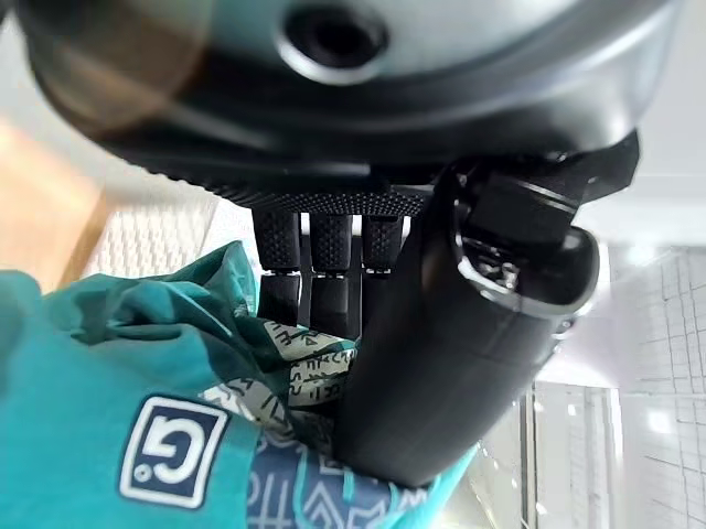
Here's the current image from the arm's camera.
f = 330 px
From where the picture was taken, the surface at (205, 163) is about 2.5 inches away.
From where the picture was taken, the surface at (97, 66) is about 1.9 inches away.
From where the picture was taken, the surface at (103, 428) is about 2.9 inches away.
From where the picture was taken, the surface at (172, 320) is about 4.2 inches away.
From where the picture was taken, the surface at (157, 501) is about 2.8 inches away.
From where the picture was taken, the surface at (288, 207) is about 4.0 inches away.
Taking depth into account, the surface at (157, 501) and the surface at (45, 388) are 1.4 inches apart.
